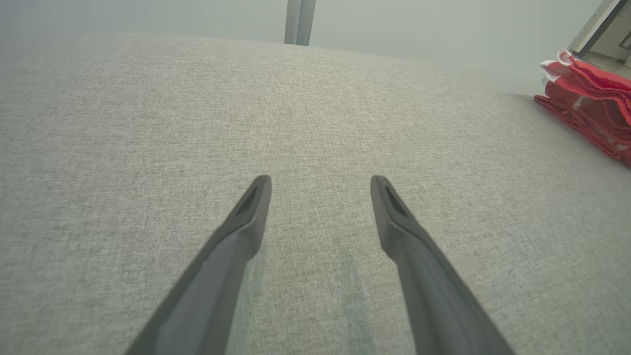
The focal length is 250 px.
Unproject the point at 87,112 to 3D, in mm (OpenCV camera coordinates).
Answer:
(-155, -44, 161)

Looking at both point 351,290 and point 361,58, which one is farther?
point 361,58

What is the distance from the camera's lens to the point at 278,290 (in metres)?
0.115

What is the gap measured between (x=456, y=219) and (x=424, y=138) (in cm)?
8.0

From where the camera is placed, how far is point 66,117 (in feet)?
0.507

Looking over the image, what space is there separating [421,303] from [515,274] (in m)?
0.125

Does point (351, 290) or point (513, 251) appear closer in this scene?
point (351, 290)

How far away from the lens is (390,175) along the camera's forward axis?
175 mm

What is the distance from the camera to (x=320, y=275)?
0.403 ft

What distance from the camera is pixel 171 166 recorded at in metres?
0.145

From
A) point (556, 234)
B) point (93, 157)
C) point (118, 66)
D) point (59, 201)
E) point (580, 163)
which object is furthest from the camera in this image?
point (580, 163)

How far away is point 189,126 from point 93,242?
89mm

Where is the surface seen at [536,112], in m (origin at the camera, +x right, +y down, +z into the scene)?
(0.288, -0.084, 0.313)

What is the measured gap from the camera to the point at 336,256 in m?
0.130

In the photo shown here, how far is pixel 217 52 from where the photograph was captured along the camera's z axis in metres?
0.258

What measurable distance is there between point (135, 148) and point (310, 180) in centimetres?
10.9

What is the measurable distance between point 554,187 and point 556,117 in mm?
185

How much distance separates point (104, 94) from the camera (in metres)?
0.177

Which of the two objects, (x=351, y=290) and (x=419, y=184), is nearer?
(x=351, y=290)

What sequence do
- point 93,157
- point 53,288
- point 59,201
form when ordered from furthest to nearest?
point 93,157 → point 59,201 → point 53,288

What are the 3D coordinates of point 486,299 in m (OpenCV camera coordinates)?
(0.093, 0.066, 0.134)

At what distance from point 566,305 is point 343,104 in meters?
0.208

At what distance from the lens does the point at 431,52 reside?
2.493 feet
